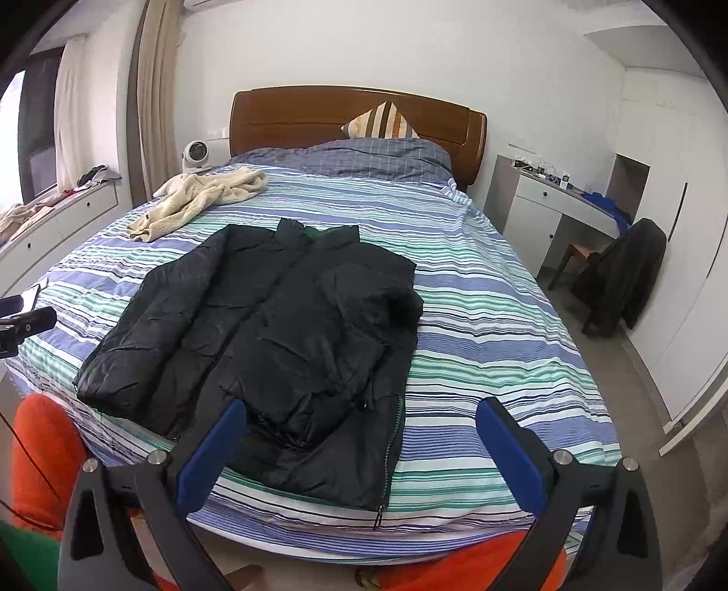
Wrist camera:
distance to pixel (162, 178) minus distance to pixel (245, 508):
1.5 m
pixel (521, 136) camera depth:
1.5 m
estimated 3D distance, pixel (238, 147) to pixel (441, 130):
1.4 m
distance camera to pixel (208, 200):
0.8 m
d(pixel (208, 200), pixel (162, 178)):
1.6 m
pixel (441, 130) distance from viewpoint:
1.5 m
